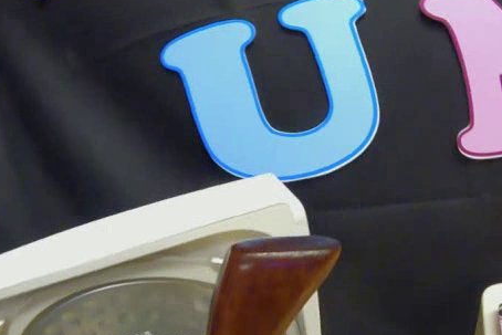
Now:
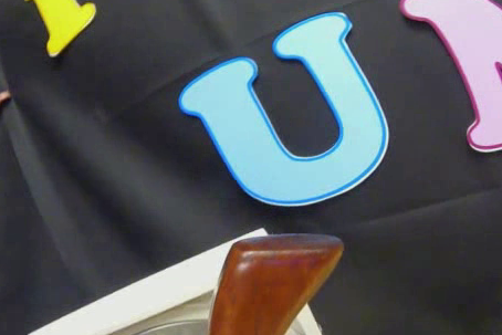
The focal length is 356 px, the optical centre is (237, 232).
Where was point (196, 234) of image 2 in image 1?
[144, 192]
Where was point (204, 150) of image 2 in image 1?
[175, 109]
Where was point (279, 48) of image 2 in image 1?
[284, 17]
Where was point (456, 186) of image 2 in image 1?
[437, 188]
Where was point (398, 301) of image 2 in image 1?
[353, 300]
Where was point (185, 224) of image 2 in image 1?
[134, 181]
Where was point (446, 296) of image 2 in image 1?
[404, 300]
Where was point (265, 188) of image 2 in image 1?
[235, 158]
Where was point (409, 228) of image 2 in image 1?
[380, 223]
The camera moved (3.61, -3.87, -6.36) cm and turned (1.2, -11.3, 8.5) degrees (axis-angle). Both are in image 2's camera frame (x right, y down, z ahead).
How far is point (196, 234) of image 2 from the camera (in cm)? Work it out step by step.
Match in image 1: (144, 192)
Lens distortion: too large to triangulate
Estimated depth ≈ 67.8 cm
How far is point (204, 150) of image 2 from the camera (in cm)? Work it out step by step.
Match in image 1: (175, 109)
Lens distortion: too large to triangulate
Estimated depth ≈ 63.5 cm
